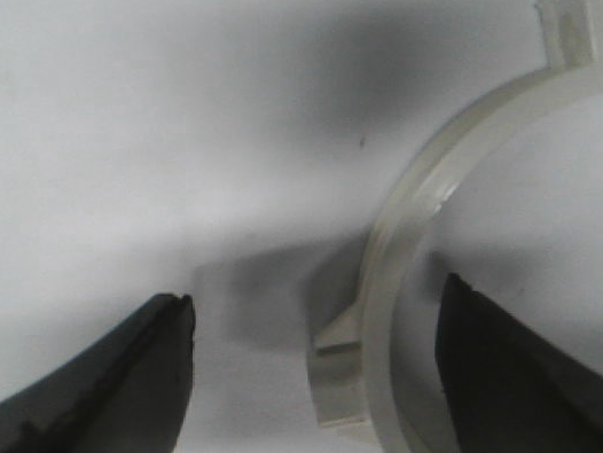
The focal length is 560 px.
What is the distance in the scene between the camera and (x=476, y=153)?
0.378 feet

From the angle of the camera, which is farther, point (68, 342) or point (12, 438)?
point (68, 342)

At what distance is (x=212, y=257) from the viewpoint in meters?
0.138

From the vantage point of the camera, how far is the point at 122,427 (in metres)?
0.086

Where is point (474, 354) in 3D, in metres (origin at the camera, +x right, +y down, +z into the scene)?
(0.033, 0.024, 0.108)

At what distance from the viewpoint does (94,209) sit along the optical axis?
13.6 centimetres

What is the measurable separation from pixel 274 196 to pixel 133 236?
0.035 meters

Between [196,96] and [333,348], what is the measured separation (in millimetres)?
66

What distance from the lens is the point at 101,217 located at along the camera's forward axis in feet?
0.448

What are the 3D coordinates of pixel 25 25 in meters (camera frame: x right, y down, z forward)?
(-0.062, -0.045, 0.127)

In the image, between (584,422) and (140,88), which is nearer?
(584,422)

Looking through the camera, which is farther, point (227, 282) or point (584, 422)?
point (227, 282)

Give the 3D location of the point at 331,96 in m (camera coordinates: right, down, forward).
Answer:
(0.007, -0.030, 0.130)

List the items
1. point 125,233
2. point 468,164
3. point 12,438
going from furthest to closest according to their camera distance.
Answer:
1. point 125,233
2. point 468,164
3. point 12,438

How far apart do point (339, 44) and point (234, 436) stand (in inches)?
3.98

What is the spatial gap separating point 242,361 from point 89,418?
70 millimetres

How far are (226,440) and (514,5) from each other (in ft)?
0.416

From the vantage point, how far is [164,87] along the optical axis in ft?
0.427

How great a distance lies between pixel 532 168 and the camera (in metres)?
0.133

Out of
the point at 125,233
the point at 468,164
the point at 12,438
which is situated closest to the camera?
the point at 12,438

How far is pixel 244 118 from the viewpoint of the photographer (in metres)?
0.131

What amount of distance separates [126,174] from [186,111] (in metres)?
0.021

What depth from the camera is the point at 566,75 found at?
4.39 inches
